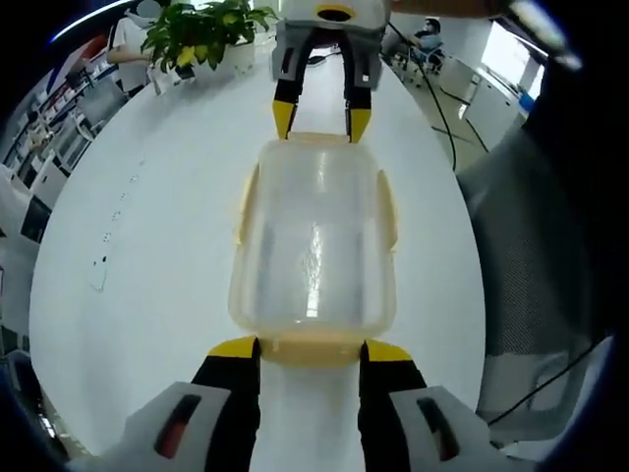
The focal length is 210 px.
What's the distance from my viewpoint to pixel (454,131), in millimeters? approx. 1691 millimeters
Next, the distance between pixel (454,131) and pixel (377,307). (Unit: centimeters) approx. 254.8 centimeters
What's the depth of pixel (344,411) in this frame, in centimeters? approx. 16.1 centimeters
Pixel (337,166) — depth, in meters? approx. 0.222 meters
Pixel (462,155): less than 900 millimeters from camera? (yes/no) no
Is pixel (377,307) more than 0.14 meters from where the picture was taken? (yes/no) yes
